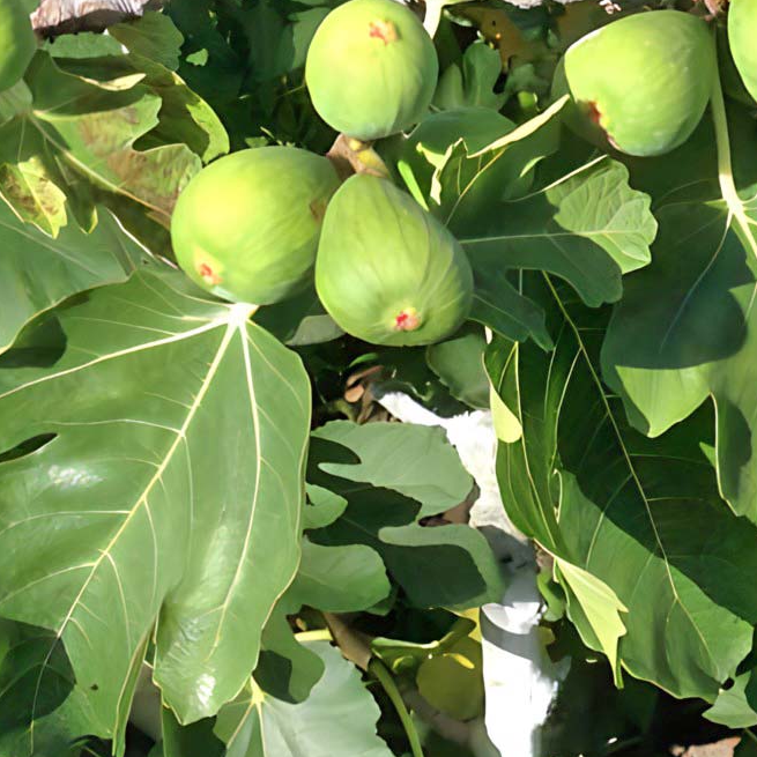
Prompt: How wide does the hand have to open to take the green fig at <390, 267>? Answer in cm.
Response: 4.5

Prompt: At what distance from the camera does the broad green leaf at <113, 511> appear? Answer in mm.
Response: 570

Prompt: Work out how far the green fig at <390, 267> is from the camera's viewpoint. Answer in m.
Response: 0.505

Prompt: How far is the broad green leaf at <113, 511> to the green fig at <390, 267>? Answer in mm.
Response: 124

